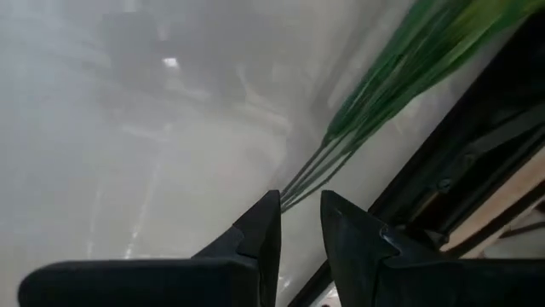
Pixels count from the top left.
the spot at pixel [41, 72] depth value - 11.9 cm
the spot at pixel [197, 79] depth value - 13.4 cm
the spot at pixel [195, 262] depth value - 3.6 cm
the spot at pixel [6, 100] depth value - 12.2 cm
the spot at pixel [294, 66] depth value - 14.0 cm
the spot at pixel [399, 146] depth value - 17.2 cm
